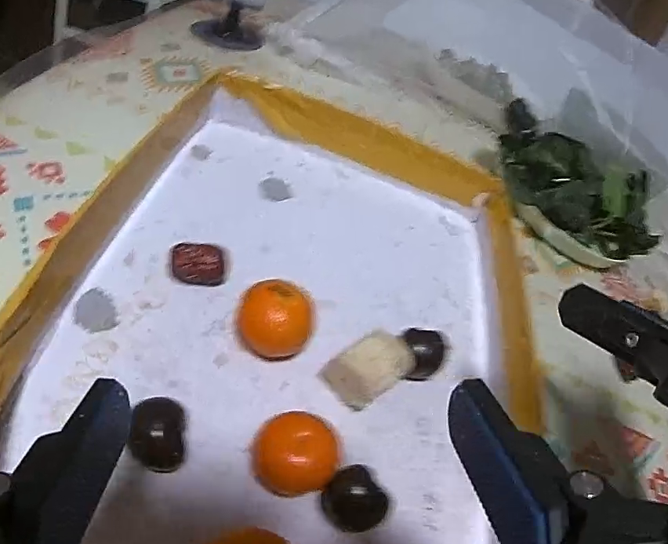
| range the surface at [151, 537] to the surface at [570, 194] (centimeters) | 38.1 |
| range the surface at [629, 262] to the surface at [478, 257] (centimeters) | 24.8 |
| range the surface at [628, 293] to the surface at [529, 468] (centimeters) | 41.9 |
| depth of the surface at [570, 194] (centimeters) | 37.0 |
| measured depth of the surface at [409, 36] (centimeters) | 51.2 |
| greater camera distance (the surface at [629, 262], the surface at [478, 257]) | surface at [629, 262] |
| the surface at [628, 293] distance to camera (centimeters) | 41.3 |
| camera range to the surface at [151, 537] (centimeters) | 15.3 |
